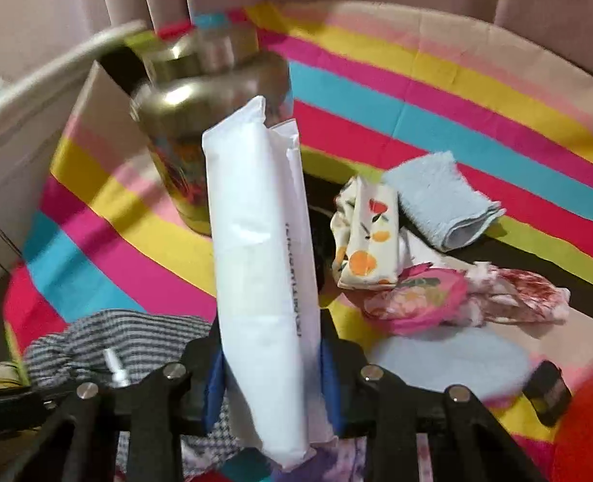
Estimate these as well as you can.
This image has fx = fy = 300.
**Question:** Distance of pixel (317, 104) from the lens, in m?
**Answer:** 0.381

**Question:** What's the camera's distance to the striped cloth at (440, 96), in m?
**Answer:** 0.349

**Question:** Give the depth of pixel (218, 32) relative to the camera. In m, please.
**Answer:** 0.182

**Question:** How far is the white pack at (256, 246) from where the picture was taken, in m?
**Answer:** 0.091

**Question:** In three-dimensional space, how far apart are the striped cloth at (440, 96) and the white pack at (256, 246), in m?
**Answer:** 0.394

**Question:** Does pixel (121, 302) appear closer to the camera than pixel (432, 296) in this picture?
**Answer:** No.

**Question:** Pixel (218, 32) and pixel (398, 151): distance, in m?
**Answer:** 0.250

